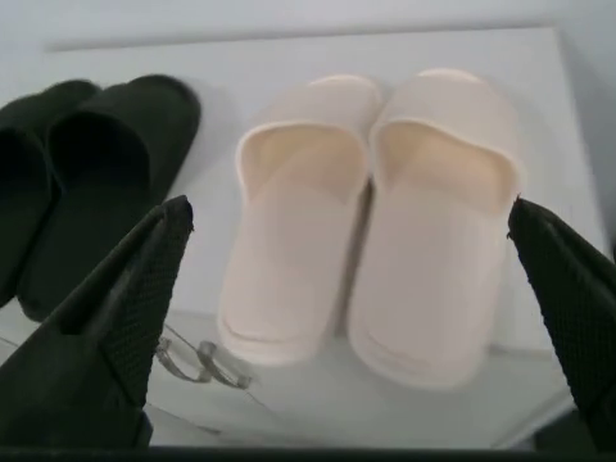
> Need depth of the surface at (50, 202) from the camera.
approximately 14.3in
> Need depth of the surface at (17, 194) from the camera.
approximately 14.5in
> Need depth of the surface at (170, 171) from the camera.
approximately 14.3in
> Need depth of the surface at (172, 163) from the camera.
approximately 14.4in
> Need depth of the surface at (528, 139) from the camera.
approximately 12.6in
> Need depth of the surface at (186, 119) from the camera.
approximately 15.1in
